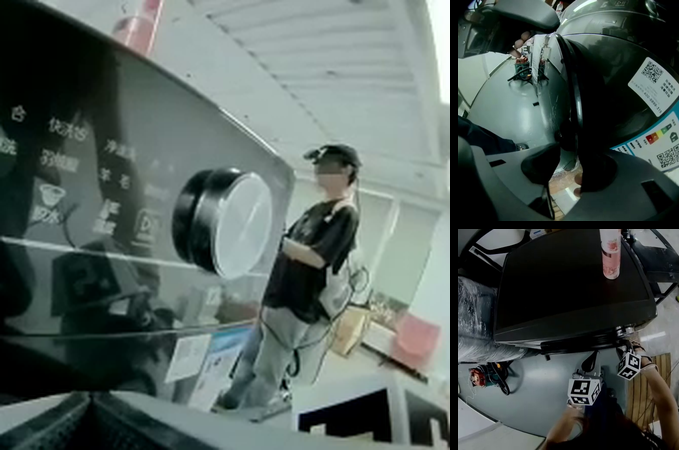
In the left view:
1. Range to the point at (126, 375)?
It's roughly 160 millimeters from the lens.
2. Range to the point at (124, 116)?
It's roughly 124 millimeters from the lens.
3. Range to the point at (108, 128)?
It's roughly 118 millimeters from the lens.
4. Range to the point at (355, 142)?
It's roughly 4839 millimeters from the lens.
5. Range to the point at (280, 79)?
It's roughly 3659 millimeters from the lens.
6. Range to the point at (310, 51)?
It's roughly 2941 millimeters from the lens.
